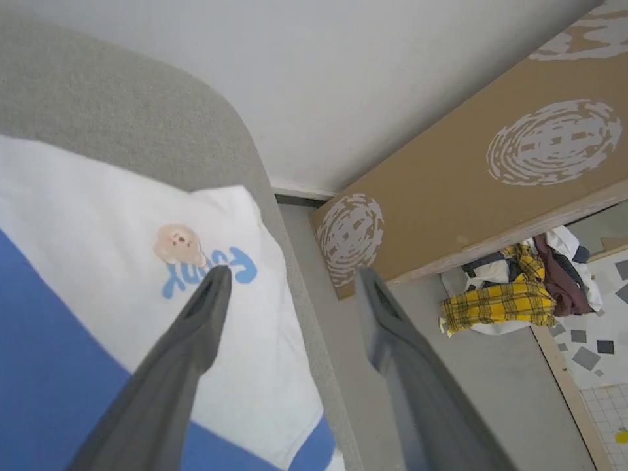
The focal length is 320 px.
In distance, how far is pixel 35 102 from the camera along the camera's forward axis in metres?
0.19

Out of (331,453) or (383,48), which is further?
(383,48)

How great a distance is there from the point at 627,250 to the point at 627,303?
0.728 feet

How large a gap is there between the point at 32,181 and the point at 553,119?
62.4 cm

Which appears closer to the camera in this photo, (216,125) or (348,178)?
(216,125)

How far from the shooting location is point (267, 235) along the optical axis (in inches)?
10.50

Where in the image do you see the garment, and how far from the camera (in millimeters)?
(72, 216), 168 millimeters

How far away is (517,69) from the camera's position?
0.53 meters

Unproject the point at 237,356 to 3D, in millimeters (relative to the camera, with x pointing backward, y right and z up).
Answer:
(-199, -48, -76)

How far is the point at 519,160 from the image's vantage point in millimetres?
530

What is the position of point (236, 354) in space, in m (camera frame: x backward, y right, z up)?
(-0.199, -0.049, -0.075)

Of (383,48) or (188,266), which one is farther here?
(383,48)

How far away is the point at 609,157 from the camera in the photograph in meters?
0.45

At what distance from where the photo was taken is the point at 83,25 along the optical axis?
32.5 cm

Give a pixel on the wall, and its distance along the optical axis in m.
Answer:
(367,78), 0.555 m

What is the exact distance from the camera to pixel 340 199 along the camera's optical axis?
0.78 m

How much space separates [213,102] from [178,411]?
31.5cm

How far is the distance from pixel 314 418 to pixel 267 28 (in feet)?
1.45

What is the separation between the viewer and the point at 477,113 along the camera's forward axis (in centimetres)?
57.8
